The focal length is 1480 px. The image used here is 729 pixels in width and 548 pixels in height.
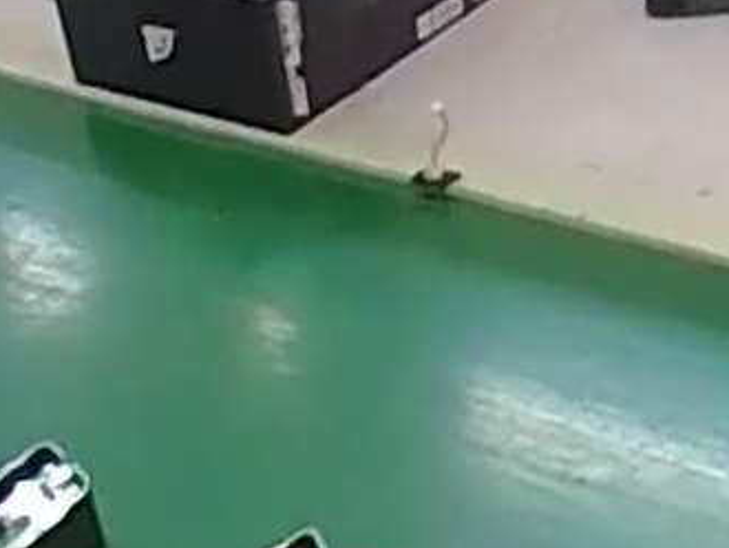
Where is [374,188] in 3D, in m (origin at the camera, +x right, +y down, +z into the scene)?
(0.006, -0.050, 0.882)

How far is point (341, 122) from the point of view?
0.959 meters

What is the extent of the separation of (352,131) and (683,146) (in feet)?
0.673

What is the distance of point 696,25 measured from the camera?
3.342 feet

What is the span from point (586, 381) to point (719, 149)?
6.46 inches

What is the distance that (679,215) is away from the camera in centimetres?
82.4

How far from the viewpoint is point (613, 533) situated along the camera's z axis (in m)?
0.599

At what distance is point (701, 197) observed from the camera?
82.4 cm

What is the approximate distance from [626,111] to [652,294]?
0.218 meters

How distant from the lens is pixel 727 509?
599 mm

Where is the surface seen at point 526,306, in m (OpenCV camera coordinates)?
(0.093, 0.018, 0.843)

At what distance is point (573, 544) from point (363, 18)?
0.459 meters

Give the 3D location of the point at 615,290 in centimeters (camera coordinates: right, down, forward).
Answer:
(13.6, 0.9, 79.7)

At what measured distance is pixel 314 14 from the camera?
36.02 inches

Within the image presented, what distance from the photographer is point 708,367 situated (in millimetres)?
758

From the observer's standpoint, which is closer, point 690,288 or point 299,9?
point 690,288

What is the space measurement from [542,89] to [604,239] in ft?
0.759

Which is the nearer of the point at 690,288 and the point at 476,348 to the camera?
the point at 690,288

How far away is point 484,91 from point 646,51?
0.117 m

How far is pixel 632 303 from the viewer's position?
0.793m
